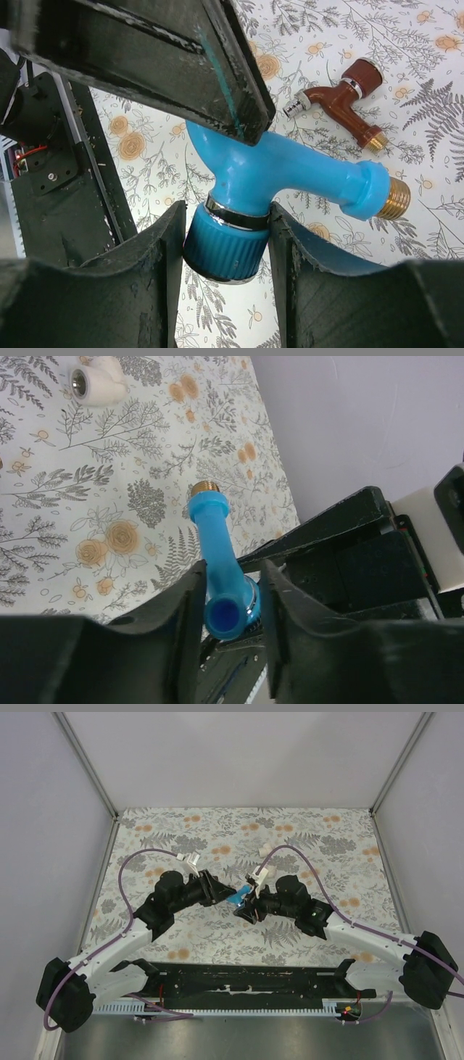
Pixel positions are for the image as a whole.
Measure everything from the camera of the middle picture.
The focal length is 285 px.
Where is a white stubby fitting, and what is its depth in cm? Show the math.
Position in the image: (94, 381)
Edges: (72, 388), (125, 376)
Size in the image = sqrt((125 - 72)**2 + (388 - 376)**2) = 54 px
Actual size ~ 5.8 cm
Depth = focal length * actual size / size in the image = 285 * 5.8 / 54 = 30.6 cm
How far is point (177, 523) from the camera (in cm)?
39.7
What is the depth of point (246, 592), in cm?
15.3
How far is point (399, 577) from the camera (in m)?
0.162
